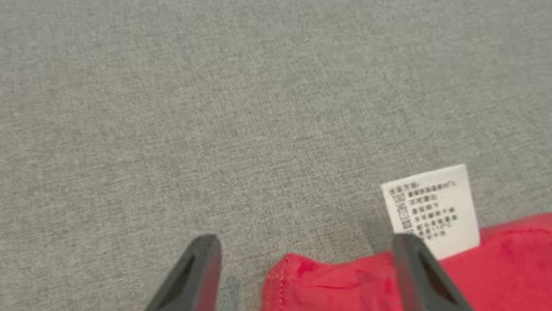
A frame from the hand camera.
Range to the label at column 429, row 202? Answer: approximately 13.5 cm
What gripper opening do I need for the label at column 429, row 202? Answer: approximately 2.7 cm
